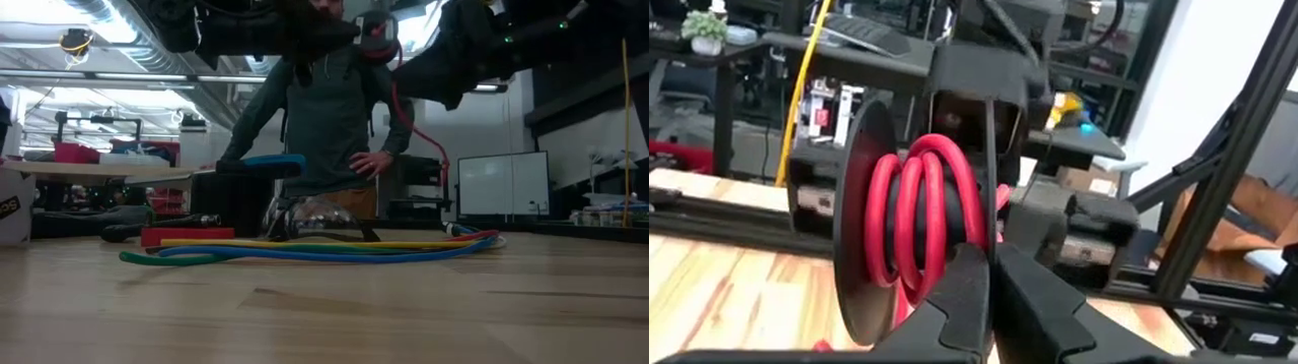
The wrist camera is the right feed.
I'd like the distance from the camera to the red windings at pixel (934,217).
Answer: 11.4 cm.
Determine whether the spot at pixel (714,297) is positioned farther from the camera than the spot at pixel (744,237).
Answer: No.
What's the distance from my viewpoint to the spot at pixel (1269,202)?
Answer: 127.7 cm.
For this image, is the spot at pixel (1202,224) less than 130 cm away from the camera?
Answer: Yes.
